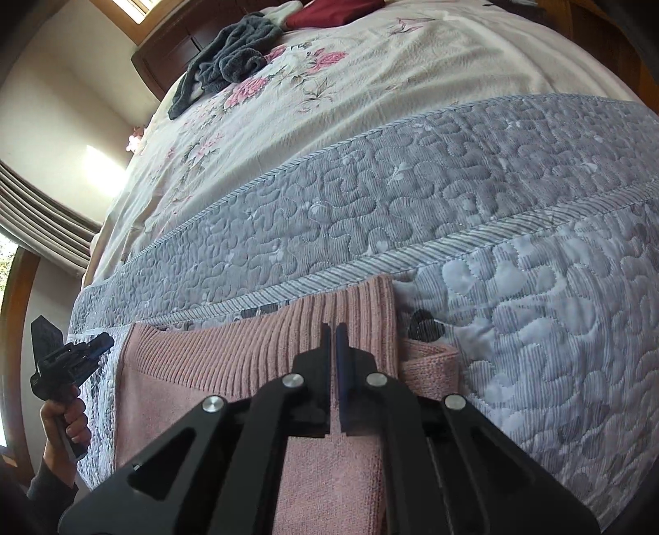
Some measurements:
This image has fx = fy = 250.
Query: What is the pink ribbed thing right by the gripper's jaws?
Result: A knitted garment, like a sweater
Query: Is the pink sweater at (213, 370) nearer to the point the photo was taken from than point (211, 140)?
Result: Yes
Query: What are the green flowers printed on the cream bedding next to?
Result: The printed flowers are pink, not green; they're near a dark grey cloth
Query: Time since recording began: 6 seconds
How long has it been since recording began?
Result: 6 seconds
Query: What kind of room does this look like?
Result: A bedroom
